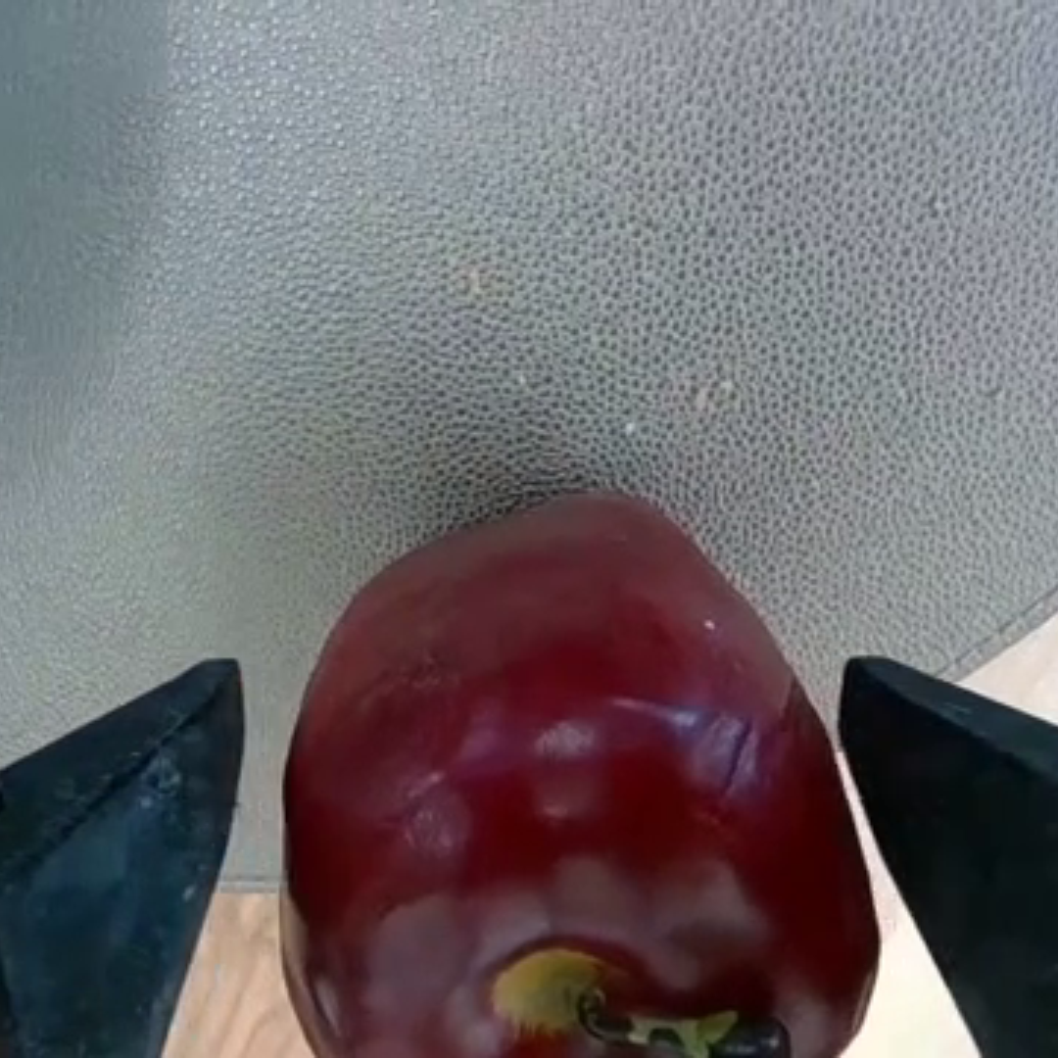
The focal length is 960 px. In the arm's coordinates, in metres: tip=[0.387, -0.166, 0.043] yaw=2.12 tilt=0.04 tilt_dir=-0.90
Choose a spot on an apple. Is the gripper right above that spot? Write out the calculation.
Apple: at (574, 771)
Where the gripper would land: (546, 703)
Error right in the picture ~ 0.001 m
Error up in the picture ~ 0.009 m (measured in the arm's xy plane; from this camera angle, the point appears below the landing spot)
Picture right, in the arm's axes = (cos(yaw), sin(yaw)) = (cos(2.12), sin(2.12)) = (-0.522, 0.853)
Picture up, in the arm's axes = (-sin(yaw), cos(yaw)) = (-0.853, -0.522)
Move = error right * picture right + error up * picture up = 0.001 * (-0.522, 0.853) + 0.009 * (-0.853, -0.522) = (-0.008, -0.004) m
Target = tip + move = (0.387, -0.166) + (-0.008, -0.004) = (0.379, -0.170) m
Distance to move = sqrt((-0.008)**2 + (-0.004)**2) = 0.009 m
Lined up (within 0.02 m)? 0.009 < 0.02, so yes
